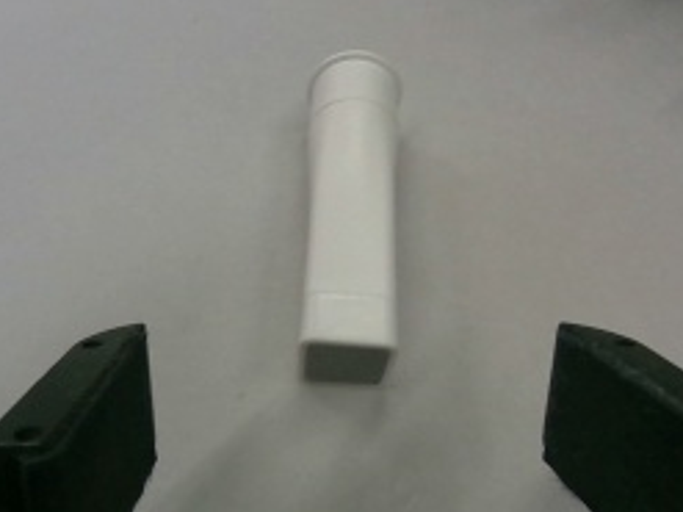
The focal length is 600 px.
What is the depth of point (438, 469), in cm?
12.6
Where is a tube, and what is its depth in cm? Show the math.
Pixel: (352, 225)
Edge pixels: (312, 218), (395, 219)
Size in pixels = √((395 − 312)² + (219 − 218)²) = 83 px
Physical size ≈ 1.9 cm
Depth = focal length × physical size / size in pixels = 600 × 1.9 / 83 = 13.7 cm
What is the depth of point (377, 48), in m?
0.21
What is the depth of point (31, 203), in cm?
16.3
